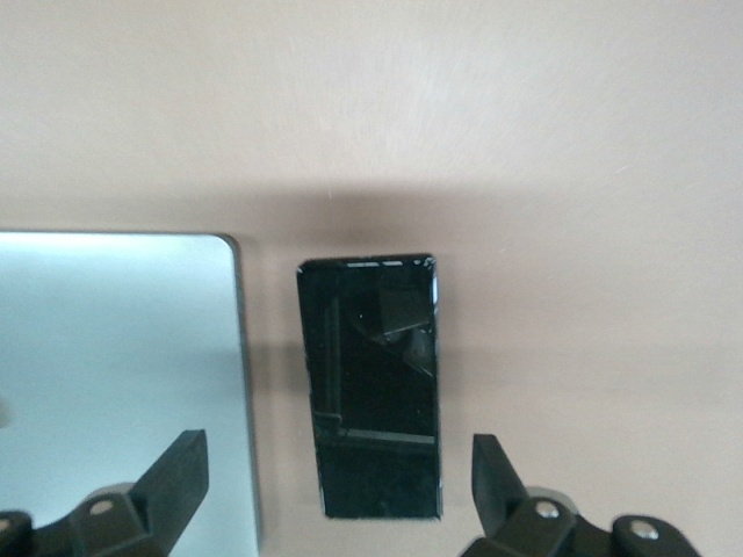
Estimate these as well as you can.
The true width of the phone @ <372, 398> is 6.7 centimetres.
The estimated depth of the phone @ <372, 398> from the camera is 23.7 centimetres.
